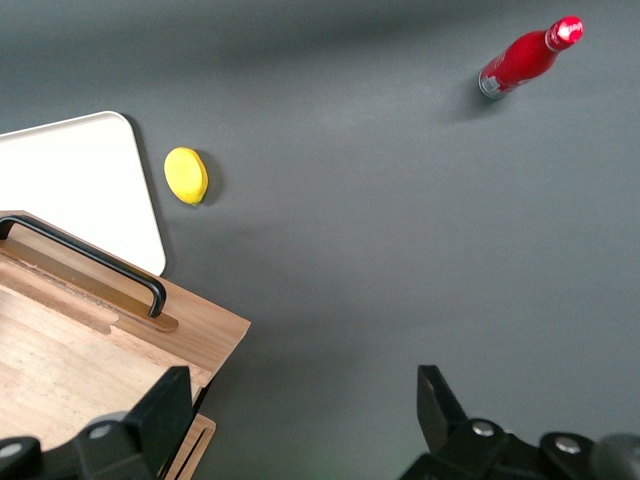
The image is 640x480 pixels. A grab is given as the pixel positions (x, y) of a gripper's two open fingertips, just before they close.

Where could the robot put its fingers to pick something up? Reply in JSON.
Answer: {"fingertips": [[166, 181], [214, 170]]}

